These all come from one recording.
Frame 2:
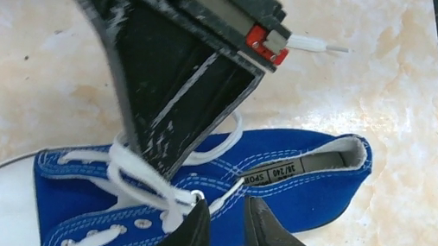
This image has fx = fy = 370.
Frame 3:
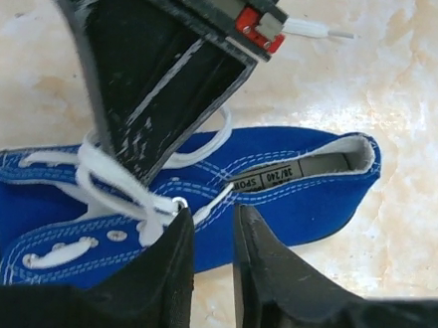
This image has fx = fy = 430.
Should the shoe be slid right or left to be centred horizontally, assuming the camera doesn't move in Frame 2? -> right
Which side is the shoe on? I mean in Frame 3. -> left
